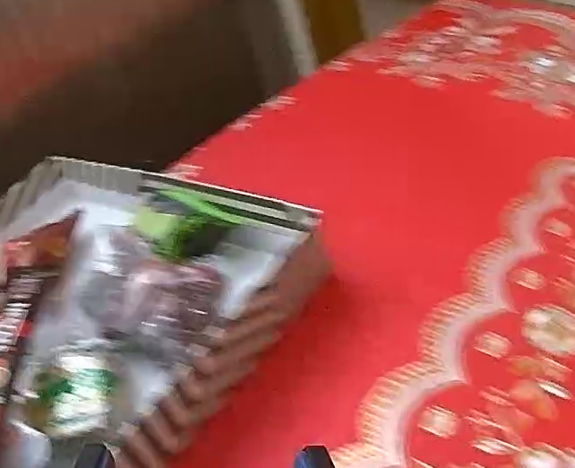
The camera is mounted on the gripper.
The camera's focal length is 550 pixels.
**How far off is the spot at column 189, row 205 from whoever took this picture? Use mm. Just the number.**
293

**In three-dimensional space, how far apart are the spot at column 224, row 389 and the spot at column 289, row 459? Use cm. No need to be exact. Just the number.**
4

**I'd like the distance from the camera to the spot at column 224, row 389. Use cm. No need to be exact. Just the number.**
22

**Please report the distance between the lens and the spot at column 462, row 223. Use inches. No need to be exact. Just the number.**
11

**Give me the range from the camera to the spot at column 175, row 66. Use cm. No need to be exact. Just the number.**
61

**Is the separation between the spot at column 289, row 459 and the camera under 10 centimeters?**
No.

